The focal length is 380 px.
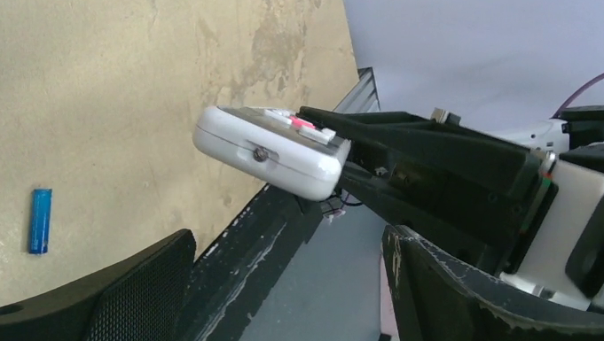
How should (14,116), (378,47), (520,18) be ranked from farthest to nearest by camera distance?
(378,47), (520,18), (14,116)

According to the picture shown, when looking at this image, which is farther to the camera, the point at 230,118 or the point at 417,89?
the point at 417,89

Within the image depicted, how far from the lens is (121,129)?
0.314 m

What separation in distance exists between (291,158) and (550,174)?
4.87 inches

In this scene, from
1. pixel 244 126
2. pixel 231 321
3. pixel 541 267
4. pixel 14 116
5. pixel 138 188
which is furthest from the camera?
pixel 231 321

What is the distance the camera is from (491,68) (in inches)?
27.12

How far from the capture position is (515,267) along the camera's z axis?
174 mm

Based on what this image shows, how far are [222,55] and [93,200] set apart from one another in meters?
0.206

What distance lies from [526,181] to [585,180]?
0.023 metres

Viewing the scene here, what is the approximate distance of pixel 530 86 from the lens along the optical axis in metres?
0.674

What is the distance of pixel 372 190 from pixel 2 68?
0.242 metres

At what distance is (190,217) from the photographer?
0.378 m

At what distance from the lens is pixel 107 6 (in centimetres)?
30.3

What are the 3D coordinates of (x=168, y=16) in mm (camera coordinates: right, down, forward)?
(-123, -143, 355)

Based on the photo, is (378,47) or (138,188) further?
(378,47)

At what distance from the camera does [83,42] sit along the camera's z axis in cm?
28.7

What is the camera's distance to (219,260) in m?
0.409

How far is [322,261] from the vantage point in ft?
1.988

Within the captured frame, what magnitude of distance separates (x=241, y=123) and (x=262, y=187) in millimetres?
359

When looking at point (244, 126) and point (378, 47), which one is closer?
point (244, 126)

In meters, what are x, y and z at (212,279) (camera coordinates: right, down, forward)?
(-0.093, 0.113, 0.399)

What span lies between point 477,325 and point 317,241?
53.2 centimetres

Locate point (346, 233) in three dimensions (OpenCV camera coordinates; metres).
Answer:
(0.080, 0.113, 0.685)
